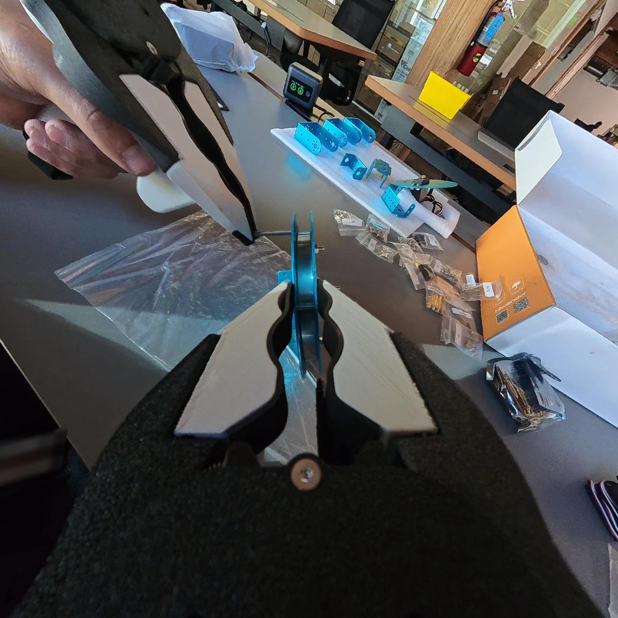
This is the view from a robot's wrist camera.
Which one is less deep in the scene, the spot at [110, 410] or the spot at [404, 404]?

The spot at [404, 404]

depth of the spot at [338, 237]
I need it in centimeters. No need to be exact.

36 cm

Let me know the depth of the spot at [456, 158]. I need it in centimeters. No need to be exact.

120 cm

